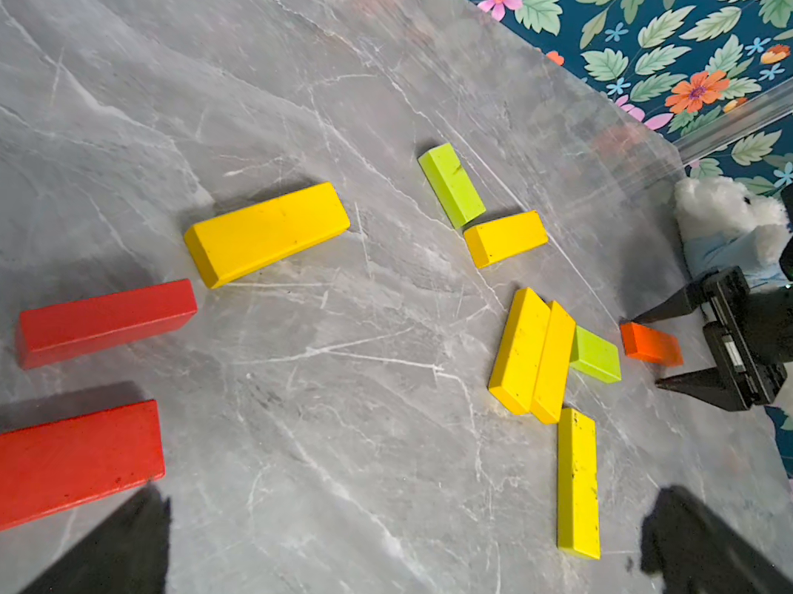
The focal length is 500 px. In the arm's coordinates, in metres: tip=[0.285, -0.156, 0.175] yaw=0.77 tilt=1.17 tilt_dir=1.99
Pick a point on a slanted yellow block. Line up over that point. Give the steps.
Slanted yellow block: pixel (580, 539)
Spot straight below the gripper: (167, 545)
Offset right in the picture ≈ 0.257 m
Offset up in the picture ≈ 0.009 m
Picture right, in the arm's axes = (cos(yaw), sin(yaw)) = (cos(0.77), sin(0.77)) = (0.718, 0.696)
Picture up, in the arm's axes = (-sin(yaw), cos(yaw)) = (-0.696, 0.718)
Move = offset right * picture right + offset up * picture up = 0.257 * (0.718, 0.696) + 0.009 * (-0.696, 0.718) = (0.178, 0.185) m
Goal = tip + move = (0.285, -0.156) + (0.178, 0.185) = (0.463, 0.029) m
Length of the move = sqrt(0.178^2 + 0.185^2) = 0.257 m
Lined up to begin with (within 0.02 m)? 0.257 >= 0.02, so no
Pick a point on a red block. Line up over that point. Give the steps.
Red block: pixel (56, 465)
Spot straight below the gripper: (167, 545)
Offset right in the picture ≈ -0.048 m
Offset up in the picture ≈ 0.022 m
Picture right, in the arm's axes = (cos(yaw), sin(yaw)) = (cos(0.77), sin(0.77)) = (0.718, 0.696)
Picture up, in the arm's axes = (-sin(yaw), cos(yaw)) = (-0.696, 0.718)
Move = offset right * picture right + offset up * picture up = -0.048 * (0.718, 0.696) + 0.022 * (-0.696, 0.718) = (-0.050, -0.018) m
Goal = tip + move = (0.285, -0.156) + (-0.050, -0.018) = (0.235, -0.174) m
Length of the move = sqrt((-0.050)^2 + (-0.018)^2) = 0.053 m
Lined up to begin with (within 0.02 m)? 0.053 >= 0.02, so no
